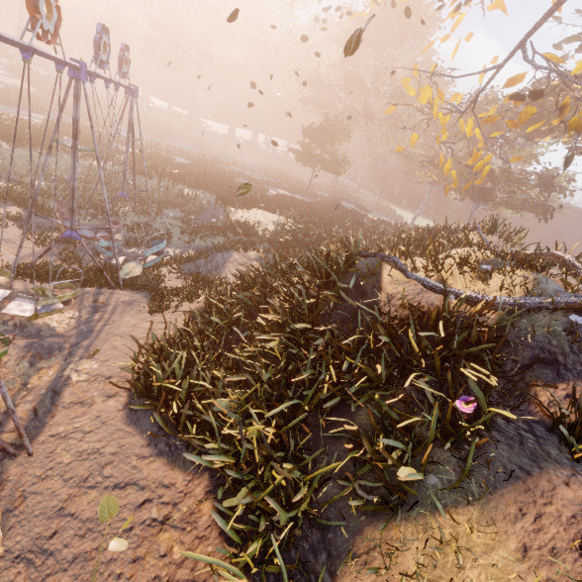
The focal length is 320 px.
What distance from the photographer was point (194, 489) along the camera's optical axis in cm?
588

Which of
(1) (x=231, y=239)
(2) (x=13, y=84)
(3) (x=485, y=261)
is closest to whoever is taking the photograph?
(3) (x=485, y=261)

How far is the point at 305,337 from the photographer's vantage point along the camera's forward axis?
7282 mm

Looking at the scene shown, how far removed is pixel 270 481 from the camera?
5.04 metres

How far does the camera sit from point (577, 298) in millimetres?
6316

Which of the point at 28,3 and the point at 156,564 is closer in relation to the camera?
the point at 156,564

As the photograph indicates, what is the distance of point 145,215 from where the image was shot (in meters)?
18.1

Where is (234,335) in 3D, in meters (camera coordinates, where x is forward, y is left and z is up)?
(9.51, 1.69, -1.30)

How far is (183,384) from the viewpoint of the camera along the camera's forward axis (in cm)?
696

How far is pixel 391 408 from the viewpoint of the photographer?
5.37m

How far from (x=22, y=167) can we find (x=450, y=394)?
77.5 feet

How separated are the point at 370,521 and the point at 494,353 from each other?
10.9 feet

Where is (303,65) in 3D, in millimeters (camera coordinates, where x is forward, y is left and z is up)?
(54146, -2201, 39494)

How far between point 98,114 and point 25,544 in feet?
174

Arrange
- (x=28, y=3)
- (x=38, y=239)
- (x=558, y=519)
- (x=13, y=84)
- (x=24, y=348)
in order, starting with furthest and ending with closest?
(x=13, y=84) > (x=38, y=239) > (x=24, y=348) > (x=28, y=3) > (x=558, y=519)

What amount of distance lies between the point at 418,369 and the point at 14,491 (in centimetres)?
689

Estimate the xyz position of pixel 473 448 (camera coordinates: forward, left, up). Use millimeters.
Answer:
(4115, -2345, -2017)

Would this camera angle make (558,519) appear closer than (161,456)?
Yes

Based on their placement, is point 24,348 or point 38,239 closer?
point 24,348

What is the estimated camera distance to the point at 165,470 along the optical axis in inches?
237

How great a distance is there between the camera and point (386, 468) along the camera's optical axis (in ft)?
16.5

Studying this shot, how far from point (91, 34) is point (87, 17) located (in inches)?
771

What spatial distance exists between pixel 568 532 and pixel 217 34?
217ft
